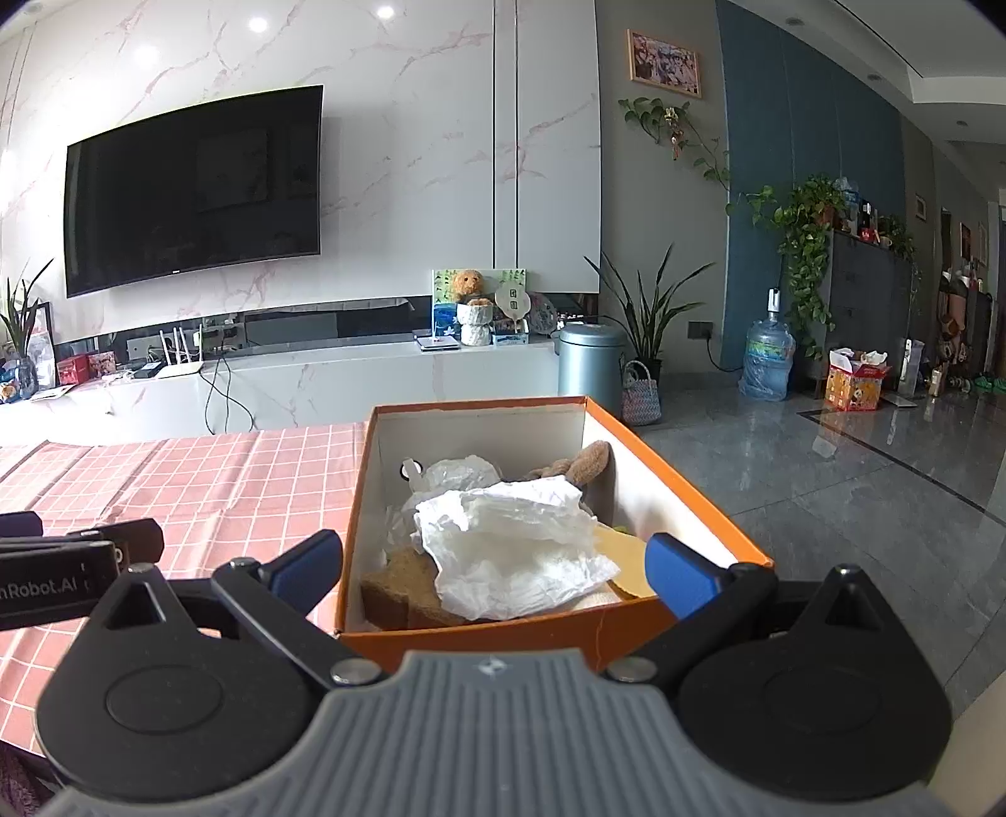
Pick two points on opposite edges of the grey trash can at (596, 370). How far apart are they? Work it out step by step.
True size ≈ 21.4 cm
Opposite edges: (559, 369), (620, 371)
Size in pixels = √((620 - 559)² + (371 - 369)²) = 61 px
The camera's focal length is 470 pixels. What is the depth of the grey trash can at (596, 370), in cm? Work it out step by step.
Depth = focal length × true size / size in pixels = 470 × 21.4 / 61 = 164.9 cm
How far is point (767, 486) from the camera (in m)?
1.327
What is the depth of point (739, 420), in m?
1.865
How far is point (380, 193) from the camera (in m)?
1.611
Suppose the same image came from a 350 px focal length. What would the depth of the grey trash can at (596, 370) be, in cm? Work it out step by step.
Depth = focal length × true size / size in pixels = 350 × 21.4 / 61 = 122.8 cm
